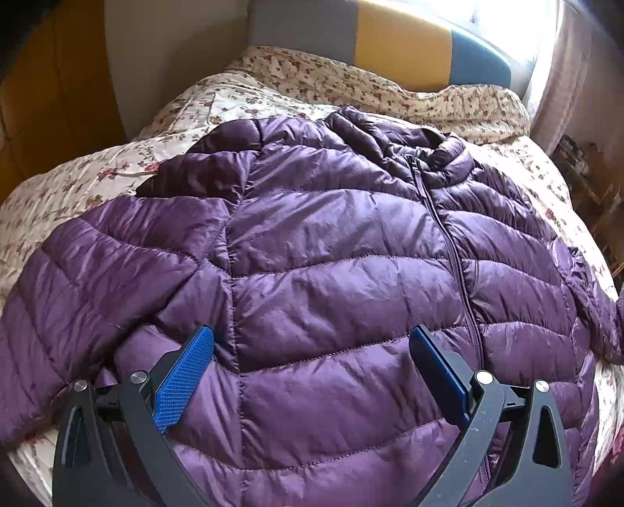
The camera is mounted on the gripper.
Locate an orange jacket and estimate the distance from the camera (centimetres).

I don't see the orange jacket anywhere in the frame.

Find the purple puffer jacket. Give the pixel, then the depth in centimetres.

x=332, y=250, 14.3cm

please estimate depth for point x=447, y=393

Roughly 6.8cm

